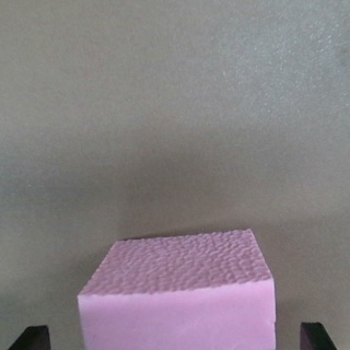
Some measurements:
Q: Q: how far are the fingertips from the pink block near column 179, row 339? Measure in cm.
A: 3.6
